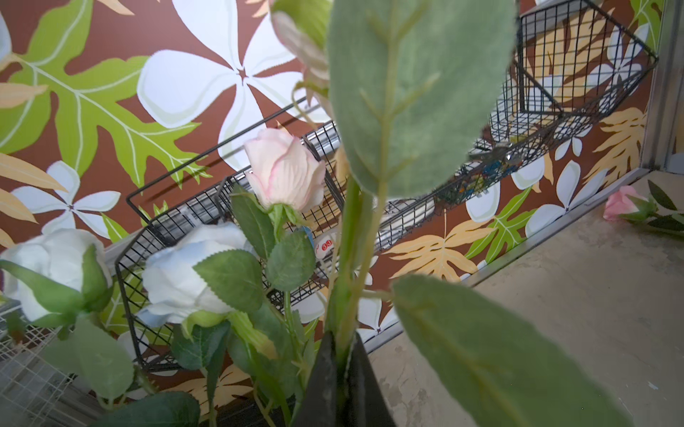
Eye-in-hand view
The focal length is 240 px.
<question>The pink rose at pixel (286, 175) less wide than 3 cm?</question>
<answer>No.</answer>
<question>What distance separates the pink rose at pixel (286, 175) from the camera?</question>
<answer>About 18.0 cm from the camera.</answer>
